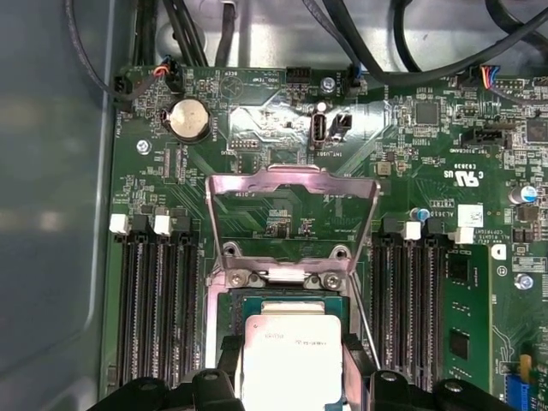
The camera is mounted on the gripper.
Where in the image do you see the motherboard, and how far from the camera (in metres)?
(x=258, y=141), 0.175 m
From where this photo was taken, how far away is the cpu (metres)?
Approximately 0.144 m.
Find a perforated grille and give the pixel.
I can't spot any perforated grille.
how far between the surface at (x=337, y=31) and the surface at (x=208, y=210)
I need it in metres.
I get 0.097 m.
